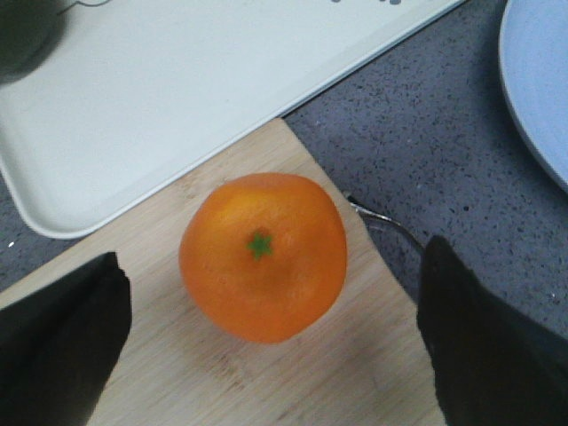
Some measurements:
I'd like the distance from the camera to point (271, 131). Report lengths in mm. Roughly is fine. -> 256 mm
Find the distance between the orange located at (263, 256) and the camera. Report lengths in mm. Roughly is fine. -> 177 mm
Can you tell me which is farther away, point (105, 14) or point (69, 253)? -> Point (105, 14)
Say the depth of point (540, 268). Report lengths in mm. Roughly is fine. -> 231 mm
need distance the orange located at (263, 256) to point (271, 131)
Report lengths in mm. Roughly is fine. -> 101 mm
is point (451, 193) behind point (31, 116) depth-wise
Return a boolean. -> False
How far from the camera would you say point (234, 41) is? Report lengths in mm. Roughly is fine. -> 297 mm
